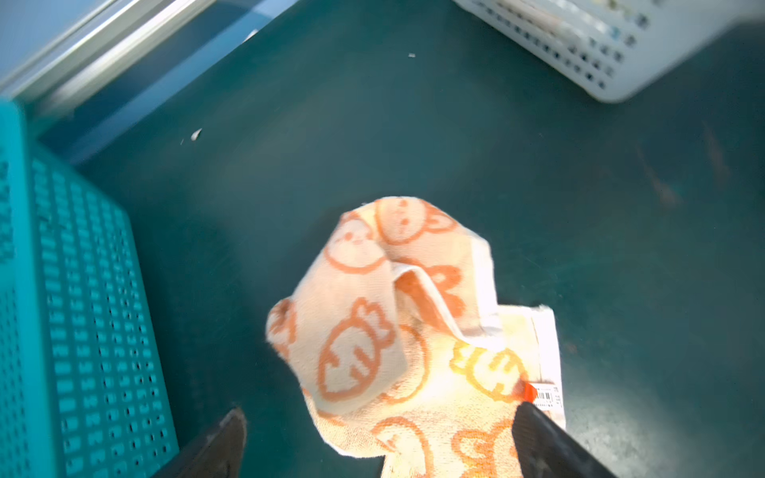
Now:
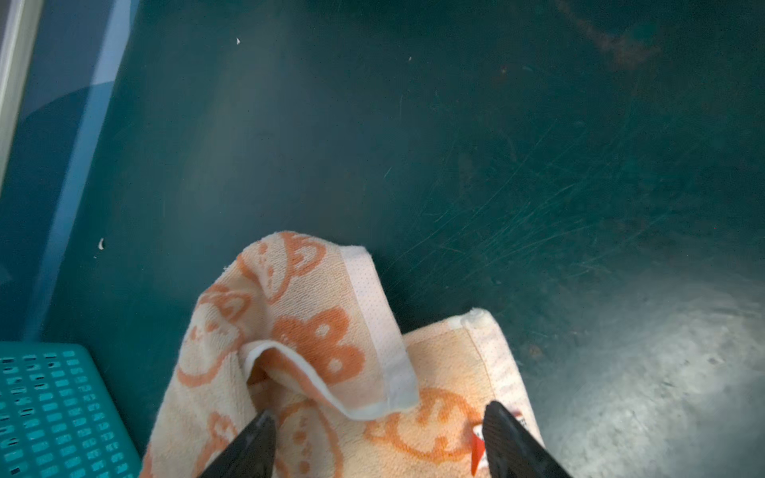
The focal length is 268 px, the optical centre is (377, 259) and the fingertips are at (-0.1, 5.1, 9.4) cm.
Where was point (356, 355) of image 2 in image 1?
[459, 304]
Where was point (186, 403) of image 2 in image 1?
[336, 283]
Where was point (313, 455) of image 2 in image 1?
[408, 364]
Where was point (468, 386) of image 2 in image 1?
[526, 355]
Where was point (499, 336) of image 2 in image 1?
[553, 330]
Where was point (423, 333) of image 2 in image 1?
[504, 309]
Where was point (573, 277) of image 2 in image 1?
[608, 309]
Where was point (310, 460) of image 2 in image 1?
[405, 367]
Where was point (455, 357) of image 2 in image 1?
[521, 333]
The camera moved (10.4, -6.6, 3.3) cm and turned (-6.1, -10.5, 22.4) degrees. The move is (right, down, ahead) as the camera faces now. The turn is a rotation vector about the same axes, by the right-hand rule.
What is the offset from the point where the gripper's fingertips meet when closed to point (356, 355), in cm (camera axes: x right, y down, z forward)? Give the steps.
In image 1: (459, 304)
Lens distortion: small
Without the rotation = (459, 304) rotated by (6.1, 10.5, -22.4) degrees = (521, 231)
Parallax in x = 521 - 356 = 165 px
Pixels from centre = 521 - 377 = 144 px
Depth = (focal length * move right - pixels from centre * move ahead) / parallax = (268 * 10.4 - 144 * 3.3) / 165 = (2787.2 - 475.2) / 165 = 2312 / 165 = 14.0 cm
Right of the camera ~ -1.1 cm
Down from the camera ~ 4.7 cm
Offset = (right, down, depth) - fingertips = (-1.1, 4.7, 14.0) - (-0.1, 5.1, 9.4) = (-1.0, -0.4, 4.6) cm
Would the fingertips close on that exact spot? no
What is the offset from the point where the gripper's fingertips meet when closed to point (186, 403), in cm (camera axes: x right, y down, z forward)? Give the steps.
In image 1: (336, 283)
Lens distortion: small
Without the rotation = (336, 283) rotated by (6.1, 10.5, -22.4) degrees = (391, 259)
Parallax in x = 391 - 186 = 205 px
Pixels from centre = 391 - 377 = 14 px
Depth = (focal length * move right - pixels from centre * move ahead) / parallax = (268 * 10.4 - 14 * 3.3) / 205 = (2787.2 - 46.2) / 205 = 2741 / 205 = 13.4 cm
Right of the camera ~ -9.6 cm
Down from the camera ~ 6.7 cm
Offset = (right, down, depth) - fingertips = (-9.6, 6.7, 13.4) - (-0.1, 5.1, 9.4) = (-9.5, 1.6, 4.0) cm
Would the fingertips close on that exact spot? no
